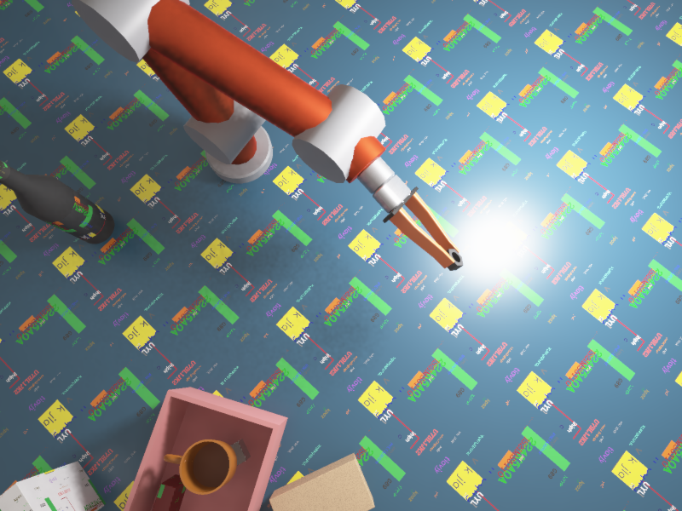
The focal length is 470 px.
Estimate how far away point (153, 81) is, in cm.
107.0
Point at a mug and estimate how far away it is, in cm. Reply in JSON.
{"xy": [205, 466], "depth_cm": 82.4}
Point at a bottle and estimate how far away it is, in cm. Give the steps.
Pixel: (58, 204)
Opposite edges: (44, 220), (62, 183)
Size in pixels = √((62 − 44)² + (220 − 183)²) = 41 px
Physical size ≈ 7.3 cm
Distance = focal length × physical size ÷ size in pixels = 470 × 7.3 ÷ 41 = 83.7 cm
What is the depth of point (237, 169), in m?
0.98
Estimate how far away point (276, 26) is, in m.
1.10
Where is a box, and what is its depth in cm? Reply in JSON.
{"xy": [326, 490], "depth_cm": 80.4}
